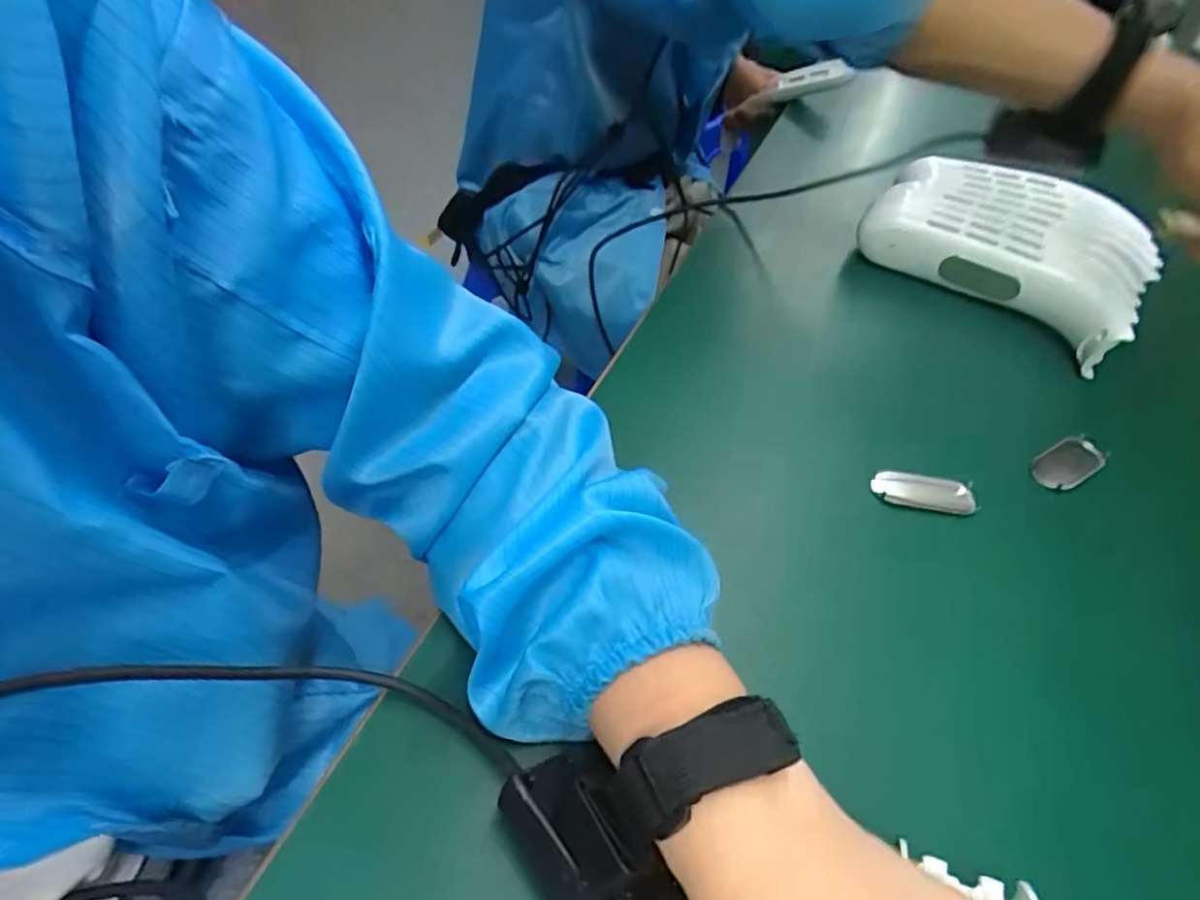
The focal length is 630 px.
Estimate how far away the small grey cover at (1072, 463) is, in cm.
38.7
